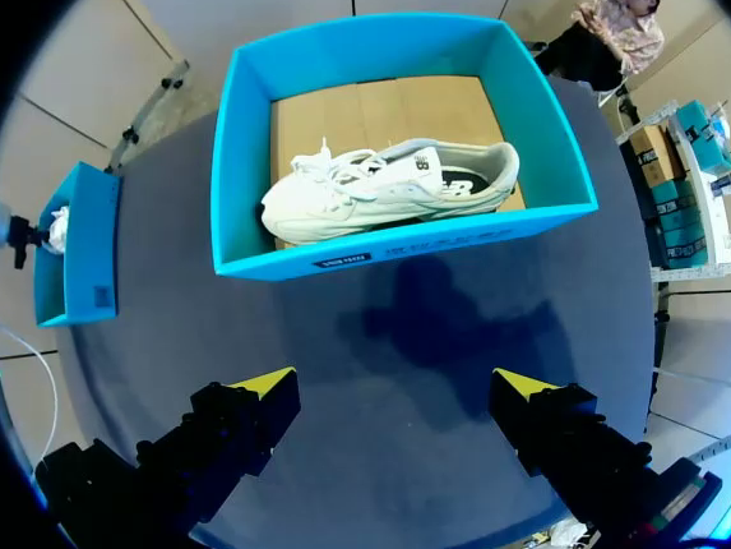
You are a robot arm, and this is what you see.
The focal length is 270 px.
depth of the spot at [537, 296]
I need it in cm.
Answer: approx. 32.1 cm
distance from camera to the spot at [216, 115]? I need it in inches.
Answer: approx. 14.9 in
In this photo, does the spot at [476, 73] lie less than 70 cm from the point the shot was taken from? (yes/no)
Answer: yes
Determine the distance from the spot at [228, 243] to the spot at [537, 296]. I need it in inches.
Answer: approx. 15.2 in
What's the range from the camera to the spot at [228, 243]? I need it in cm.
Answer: approx. 22.8 cm
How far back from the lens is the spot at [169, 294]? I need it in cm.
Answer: approx. 36.0 cm
